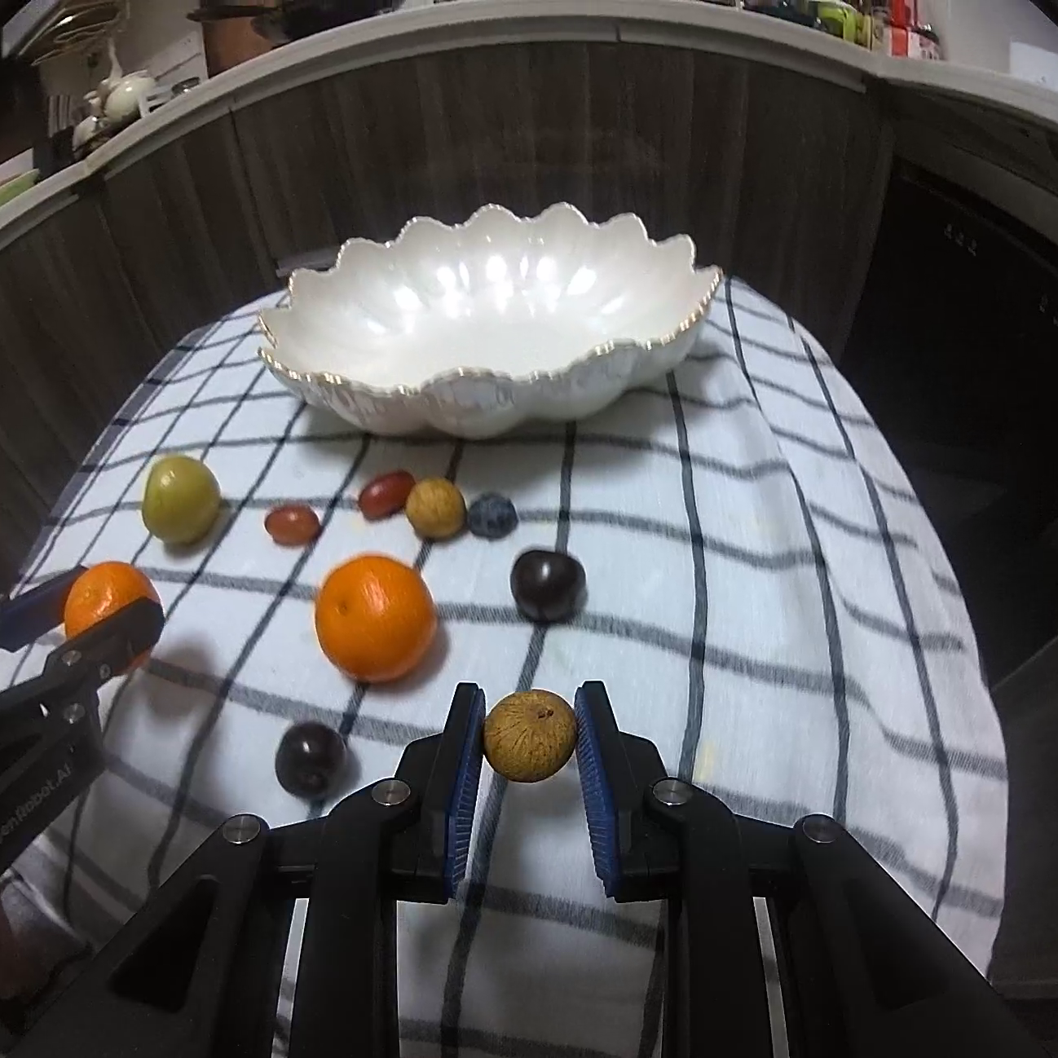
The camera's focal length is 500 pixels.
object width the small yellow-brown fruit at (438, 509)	1 inch.
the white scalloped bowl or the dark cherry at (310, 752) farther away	The white scalloped bowl.
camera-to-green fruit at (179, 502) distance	8 inches.
